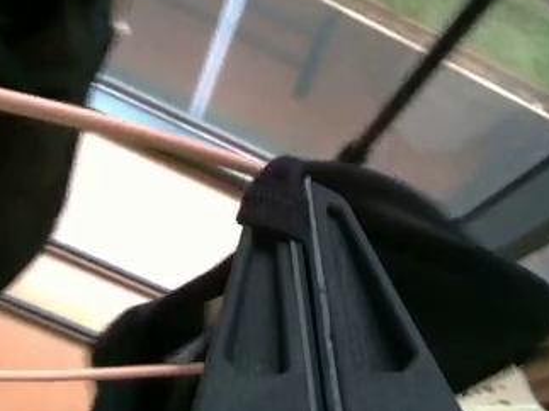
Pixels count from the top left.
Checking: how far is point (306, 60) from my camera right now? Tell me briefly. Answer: Point (306, 60) is at a depth of 4.2 feet.
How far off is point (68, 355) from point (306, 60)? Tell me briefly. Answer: The actual distance between point (306, 60) and point (68, 355) is close to 2.7 feet.
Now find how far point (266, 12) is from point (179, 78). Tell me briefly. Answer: The distance separating point (179, 78) and point (266, 12) is roughly 1.0 feet.
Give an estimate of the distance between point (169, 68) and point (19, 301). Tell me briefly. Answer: The distance separating point (169, 68) and point (19, 301) is roughly 2.1 feet.
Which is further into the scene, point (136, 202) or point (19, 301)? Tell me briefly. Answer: Depth comparison of point (136, 202) and point (19, 301): the farther is point (136, 202).
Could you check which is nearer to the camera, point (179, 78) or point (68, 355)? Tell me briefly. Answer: The nearer to the camera, of point (179, 78) and point (68, 355), is point (68, 355).
